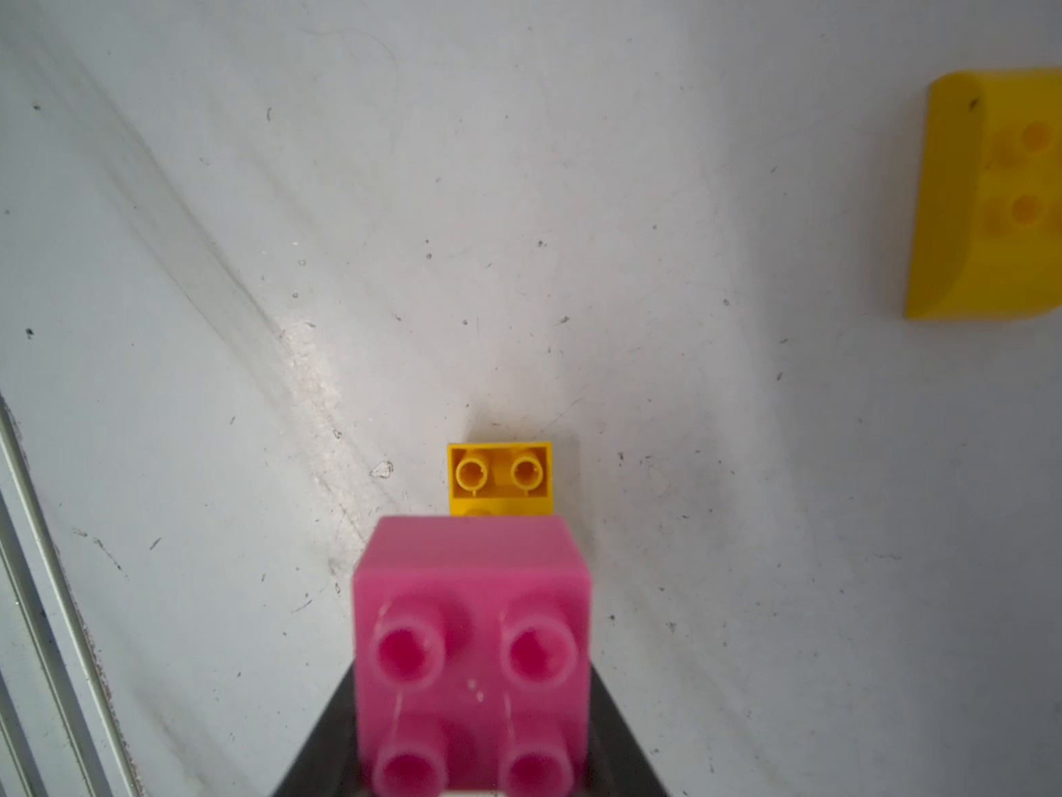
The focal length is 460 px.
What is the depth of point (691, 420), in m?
0.149
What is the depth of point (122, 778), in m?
0.188
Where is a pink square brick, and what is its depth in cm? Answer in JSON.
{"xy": [472, 660], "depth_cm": 6.3}
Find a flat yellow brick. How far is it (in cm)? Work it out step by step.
Pixel: (499, 475)
Edge pixels: (449, 480), (553, 478)
Size in pixels = √((553 − 449)² + (480 − 478)²) = 104 px
True size ≈ 3.1 cm
Distance = focal length × true size / size in pixels = 460 × 3.1 / 104 = 13.7 cm
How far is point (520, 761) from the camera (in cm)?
6.3
